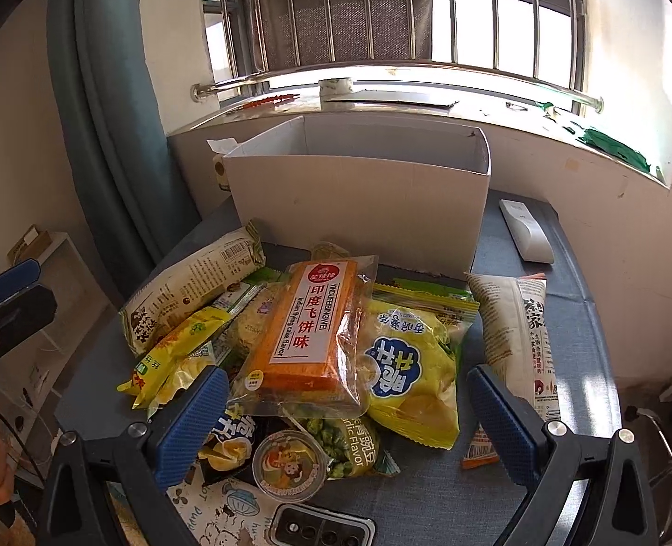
[request] depth from camera for the white remote at column 525, row 231
Use millimeters. Leave out the unit.
[reply] 302
[request] Please compute the straight-line distance between the yellow chip bag at column 406, row 374 and the jelly cup at column 288, row 464. Use millimeters. Leave out the unit.
[reply] 90
[request] Depth of the yellow chip bag at column 406, row 374 from the viewer (millimeters)? Leave out the unit.
[reply] 162
